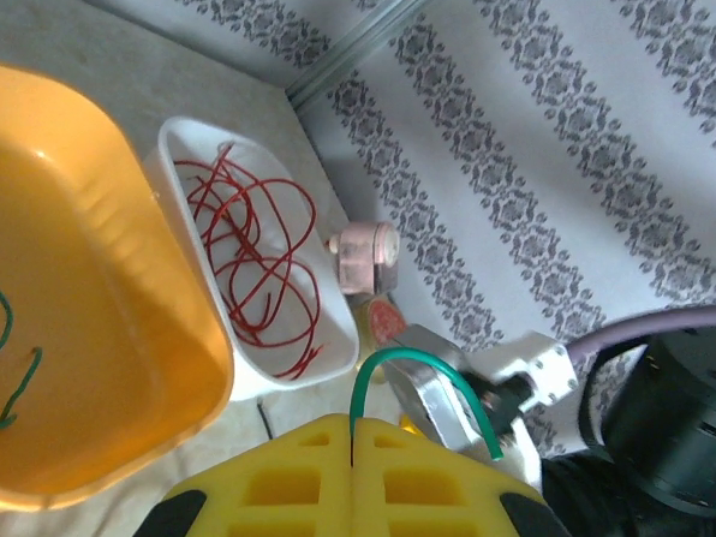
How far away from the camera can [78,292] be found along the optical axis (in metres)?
0.31

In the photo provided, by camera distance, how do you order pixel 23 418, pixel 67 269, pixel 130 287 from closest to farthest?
pixel 23 418 < pixel 67 269 < pixel 130 287

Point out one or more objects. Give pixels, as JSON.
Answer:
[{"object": "green cable", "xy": [410, 352]}]

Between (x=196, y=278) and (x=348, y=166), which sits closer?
(x=196, y=278)

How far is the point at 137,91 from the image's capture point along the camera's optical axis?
1.526 feet

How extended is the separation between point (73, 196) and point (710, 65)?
690mm

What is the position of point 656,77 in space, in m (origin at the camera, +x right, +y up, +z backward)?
(0.371, 0.237, -0.590)

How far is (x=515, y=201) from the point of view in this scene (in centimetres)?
67.8

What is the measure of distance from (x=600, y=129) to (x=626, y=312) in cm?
24.4

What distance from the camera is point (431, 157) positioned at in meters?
0.73

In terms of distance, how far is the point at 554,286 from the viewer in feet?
2.17

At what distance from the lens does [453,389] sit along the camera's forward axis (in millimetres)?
167

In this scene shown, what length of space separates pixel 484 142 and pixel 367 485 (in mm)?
688

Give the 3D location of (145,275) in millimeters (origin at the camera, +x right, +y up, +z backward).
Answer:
(-147, -5, -325)

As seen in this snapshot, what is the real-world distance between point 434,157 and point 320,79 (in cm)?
23.7

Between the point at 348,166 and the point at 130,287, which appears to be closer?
the point at 130,287

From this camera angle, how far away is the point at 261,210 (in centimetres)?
49.8

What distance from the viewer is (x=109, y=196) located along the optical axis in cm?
32.9
